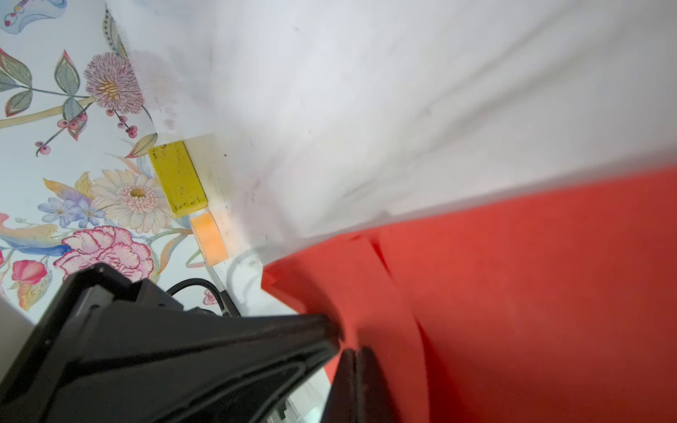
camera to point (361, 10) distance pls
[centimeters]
4.6 cm, roughly.
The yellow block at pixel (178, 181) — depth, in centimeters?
Estimated at 27.0 cm.
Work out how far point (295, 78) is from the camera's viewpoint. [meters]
It's about 0.070 m away.
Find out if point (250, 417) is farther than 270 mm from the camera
no
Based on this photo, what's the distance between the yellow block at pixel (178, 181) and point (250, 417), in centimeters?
Around 21.9 cm.
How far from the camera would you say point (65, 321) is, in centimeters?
11.7 cm.
